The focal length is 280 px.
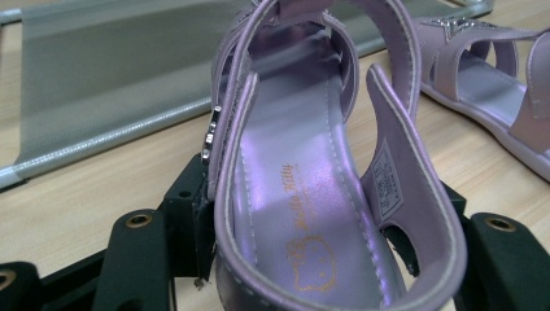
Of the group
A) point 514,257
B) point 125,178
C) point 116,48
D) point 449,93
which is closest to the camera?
point 514,257

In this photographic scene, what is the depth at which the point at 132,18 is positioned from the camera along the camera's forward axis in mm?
309

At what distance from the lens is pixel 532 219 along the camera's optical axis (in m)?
0.152

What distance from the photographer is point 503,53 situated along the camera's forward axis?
21.2cm

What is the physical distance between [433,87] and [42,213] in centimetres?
26.8

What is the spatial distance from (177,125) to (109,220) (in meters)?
0.079

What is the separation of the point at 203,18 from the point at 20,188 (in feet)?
0.752

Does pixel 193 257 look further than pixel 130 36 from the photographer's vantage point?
No

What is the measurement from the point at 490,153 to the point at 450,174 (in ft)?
0.120

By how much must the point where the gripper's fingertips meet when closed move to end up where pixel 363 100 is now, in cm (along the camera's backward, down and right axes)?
(-10.4, -5.0, 5.9)

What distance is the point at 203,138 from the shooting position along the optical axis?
0.195m

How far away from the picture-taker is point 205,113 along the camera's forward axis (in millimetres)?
210

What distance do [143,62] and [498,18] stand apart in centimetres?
37.2

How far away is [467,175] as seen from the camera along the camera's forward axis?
0.171 m

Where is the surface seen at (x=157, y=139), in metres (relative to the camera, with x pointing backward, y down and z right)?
(-0.194, -0.011, -0.081)

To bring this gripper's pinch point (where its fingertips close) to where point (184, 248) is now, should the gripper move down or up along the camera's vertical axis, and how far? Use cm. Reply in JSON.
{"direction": "down", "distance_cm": 1.7}

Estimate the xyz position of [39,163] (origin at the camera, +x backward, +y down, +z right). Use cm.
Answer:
(-17.2, 0.5, -14.5)

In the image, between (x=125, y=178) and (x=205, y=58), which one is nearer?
(x=125, y=178)

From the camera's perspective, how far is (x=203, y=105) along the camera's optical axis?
20.4cm

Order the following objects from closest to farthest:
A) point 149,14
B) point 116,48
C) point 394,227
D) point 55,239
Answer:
point 394,227 < point 55,239 < point 116,48 < point 149,14

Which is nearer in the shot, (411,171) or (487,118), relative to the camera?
(411,171)

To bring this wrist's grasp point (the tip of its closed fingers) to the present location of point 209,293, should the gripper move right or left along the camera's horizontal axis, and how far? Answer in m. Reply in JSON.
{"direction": "left", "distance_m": 0.038}

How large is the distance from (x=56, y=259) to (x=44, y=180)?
0.058m

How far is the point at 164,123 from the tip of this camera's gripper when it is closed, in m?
0.124

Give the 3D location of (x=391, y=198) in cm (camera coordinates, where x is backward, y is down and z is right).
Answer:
(-7.9, 1.2, 3.3)

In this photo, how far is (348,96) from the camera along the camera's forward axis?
13.3cm

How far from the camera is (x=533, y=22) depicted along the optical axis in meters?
0.297
